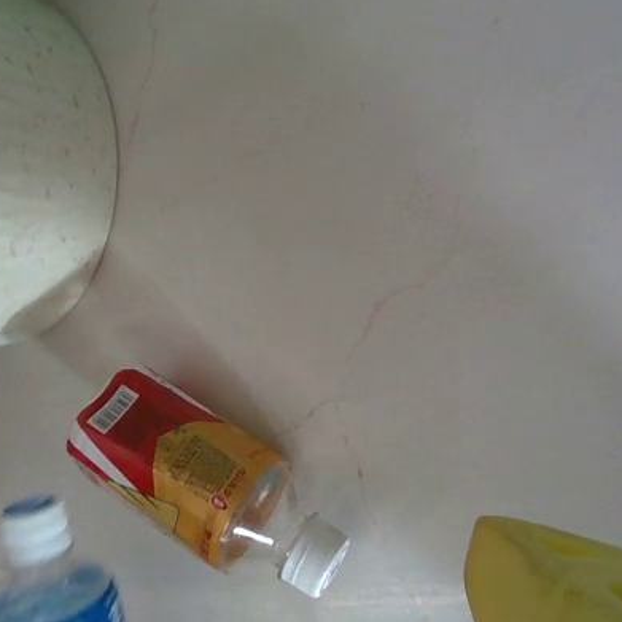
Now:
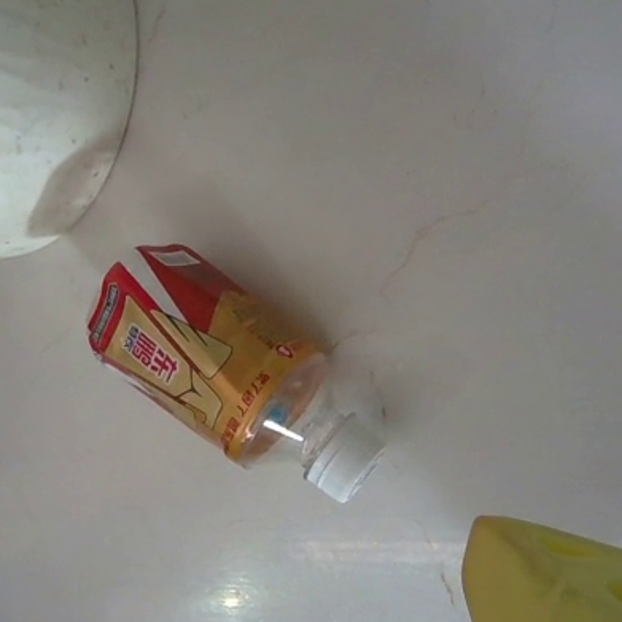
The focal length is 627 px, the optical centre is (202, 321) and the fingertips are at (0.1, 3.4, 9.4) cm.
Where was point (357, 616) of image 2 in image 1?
out of view
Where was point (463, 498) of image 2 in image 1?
[439, 550]
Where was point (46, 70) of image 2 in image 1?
[34, 183]
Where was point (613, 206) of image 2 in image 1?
[539, 277]
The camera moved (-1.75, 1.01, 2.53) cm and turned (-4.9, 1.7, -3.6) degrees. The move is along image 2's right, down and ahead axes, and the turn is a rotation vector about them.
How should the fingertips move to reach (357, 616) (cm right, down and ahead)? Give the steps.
In image 1: out of view, so can't triangulate
Estimated depth ≈ 28.1 cm
Right of the camera = (x - centre x) · depth / focal length = (357 - 202) · 28.1 / 627 = 6.9 cm
Down from the camera = (y - centre y) · depth / focal length = (616 - 321) · 28.1 / 627 = 13.2 cm
From the fingertips = (right, down, depth) - fingertips = (6.9, 13.2, 28.1) - (0.1, 3.4, 9.4) = (6.8, 9.8, 18.7) cm
If I closed now, would that point be between the fingertips? no
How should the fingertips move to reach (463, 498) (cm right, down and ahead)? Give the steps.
In image 1: (439, 550)
Lens distortion: small
Without the rotation = (439, 550) rotated by (4.9, -1.7, 3.6) degrees = (399, 502)
Parallax in x = 399 - 463 = -64 px
Pixels from centre = 399 - 202 = 197 px
Depth = (focal length · move right - pixels from centre · move ahead) / parallax = (627 · (-1.75) - 197 · 2.53) / (-64) = (-1097.25 - 498.41) / (-64) = -1595.66 / (-64) = 24.9 cm
Right of the camera = (x - centre x) · depth / focal length = (463 - 202) · 24.9 / 627 = 10.4 cm
Down from the camera = (y - centre y) · depth / focal length = (498 - 321) · 24.9 / 627 = 7.0 cm
From the fingertips = (right, down, depth) - fingertips = (10.4, 7.0, 24.9) - (0.1, 3.4, 9.4) = (10.3, 3.6, 15.5) cm
If I closed now, would that point be between the fingertips? no
